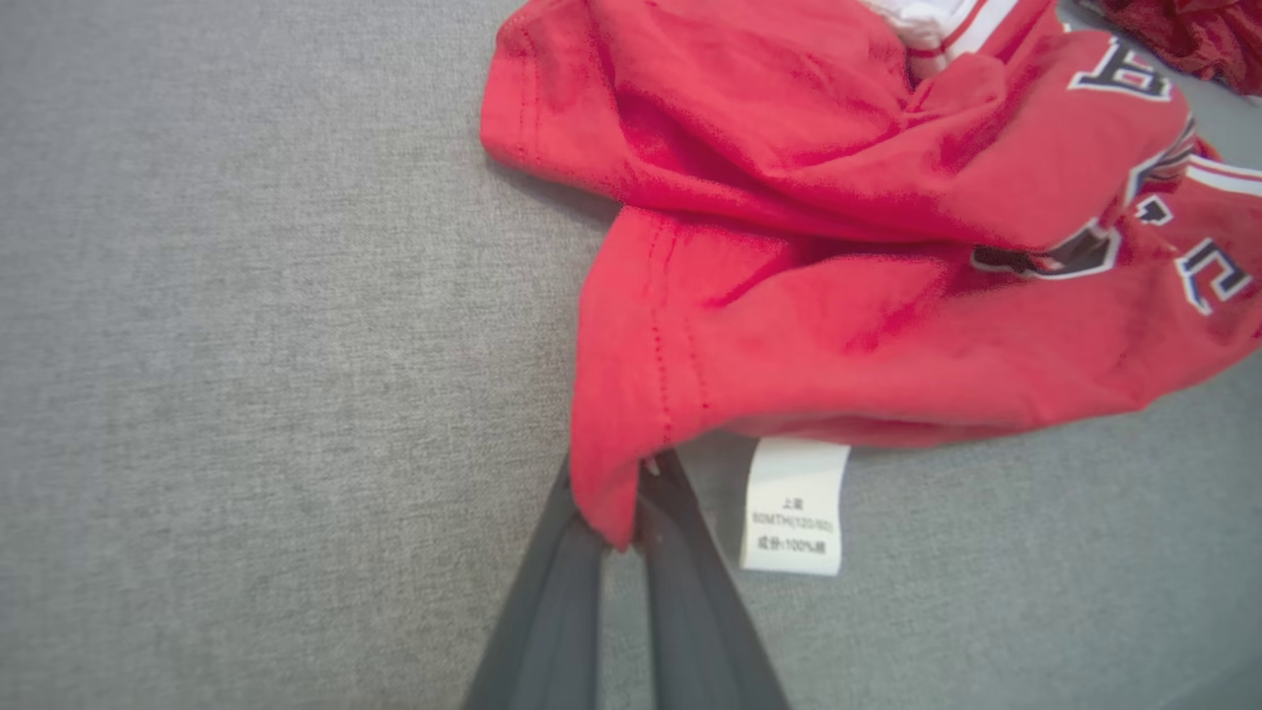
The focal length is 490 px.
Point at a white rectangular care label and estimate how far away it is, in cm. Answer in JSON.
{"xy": [795, 506], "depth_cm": 11.0}
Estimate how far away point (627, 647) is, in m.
0.113
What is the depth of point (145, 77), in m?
0.146
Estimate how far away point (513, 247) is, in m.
0.143
